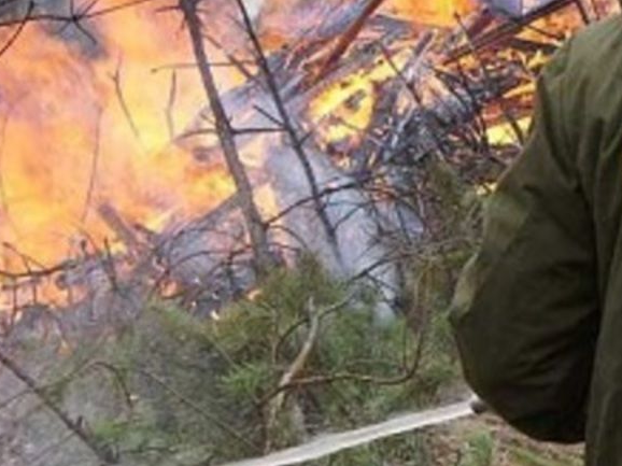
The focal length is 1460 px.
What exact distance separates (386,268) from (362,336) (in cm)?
147

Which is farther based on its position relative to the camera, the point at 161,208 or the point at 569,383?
the point at 161,208

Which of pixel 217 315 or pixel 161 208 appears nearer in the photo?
pixel 217 315

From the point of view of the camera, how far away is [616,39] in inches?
66.5

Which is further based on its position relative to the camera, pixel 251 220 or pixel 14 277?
pixel 251 220

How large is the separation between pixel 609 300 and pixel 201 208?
5475 millimetres

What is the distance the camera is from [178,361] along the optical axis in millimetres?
4261

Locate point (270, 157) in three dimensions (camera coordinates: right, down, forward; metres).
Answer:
(-0.20, -0.38, 7.32)

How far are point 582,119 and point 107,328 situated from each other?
9.57 ft

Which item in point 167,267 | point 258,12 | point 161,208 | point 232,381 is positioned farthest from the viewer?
point 258,12

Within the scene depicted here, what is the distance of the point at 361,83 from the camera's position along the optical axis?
8128 mm

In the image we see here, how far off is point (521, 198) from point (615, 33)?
23 cm

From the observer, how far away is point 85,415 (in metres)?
4.05

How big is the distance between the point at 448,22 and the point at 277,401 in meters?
5.18

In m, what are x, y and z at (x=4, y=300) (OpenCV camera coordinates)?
(-1.17, 0.26, 5.76)

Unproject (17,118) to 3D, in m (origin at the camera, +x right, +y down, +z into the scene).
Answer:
(-1.43, -0.56, 7.30)

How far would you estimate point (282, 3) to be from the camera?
31.1 ft

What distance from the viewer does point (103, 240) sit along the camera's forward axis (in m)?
6.01

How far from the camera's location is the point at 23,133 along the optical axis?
7.21m

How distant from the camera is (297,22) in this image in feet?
29.3

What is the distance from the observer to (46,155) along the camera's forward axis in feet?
23.4

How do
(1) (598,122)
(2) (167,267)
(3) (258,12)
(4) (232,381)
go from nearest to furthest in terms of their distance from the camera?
(1) (598,122), (4) (232,381), (2) (167,267), (3) (258,12)

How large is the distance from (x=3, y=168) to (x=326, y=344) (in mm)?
3080
